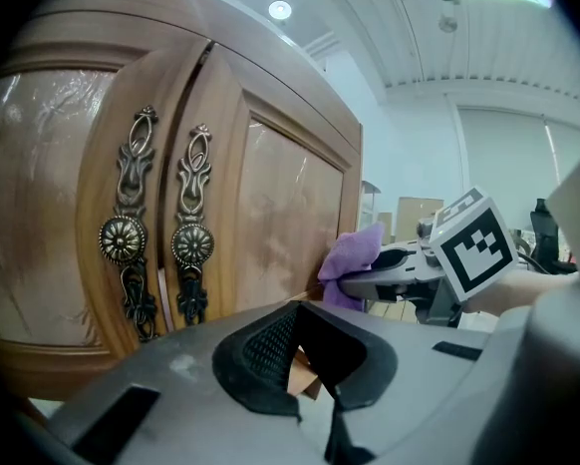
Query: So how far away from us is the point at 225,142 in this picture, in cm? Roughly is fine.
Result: 9 centimetres
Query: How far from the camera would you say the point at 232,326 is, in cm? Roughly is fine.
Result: 7 centimetres
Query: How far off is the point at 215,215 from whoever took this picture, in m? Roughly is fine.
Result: 0.10 metres
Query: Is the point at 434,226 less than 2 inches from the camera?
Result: Nope
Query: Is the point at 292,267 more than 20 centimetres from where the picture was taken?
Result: Nope
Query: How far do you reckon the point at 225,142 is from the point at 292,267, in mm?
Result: 138 millimetres
